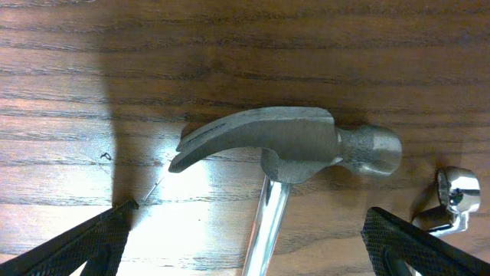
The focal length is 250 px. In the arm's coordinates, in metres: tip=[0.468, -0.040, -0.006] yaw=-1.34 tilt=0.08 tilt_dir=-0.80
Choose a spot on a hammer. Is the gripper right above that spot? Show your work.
Hammer: at (305, 146)
Going straight down, the gripper lands at: (241, 219)
Offset right in the image ≈ 0.018 m
Offset up in the image ≈ 0.038 m
Image right, in the arm's axes = (cos(yaw), sin(yaw)) = (cos(-1.34), sin(-1.34)) = (0.229, -0.973)
Image up, in the arm's axes = (-sin(yaw), cos(yaw)) = (0.973, 0.229)
Move = offset right × image right + offset up × image up = 0.018 × (0.229, -0.973) + 0.038 × (0.973, 0.229) = (0.041, -0.009) m
Goal = tip + move = (0.468, -0.040) + (0.041, -0.009) = (0.509, -0.049) m
Length of the move = √(0.041² + (-0.009)²) = 0.042 m
Lined up (within 0.02 m)? 0.042 ≥ 0.02, so no
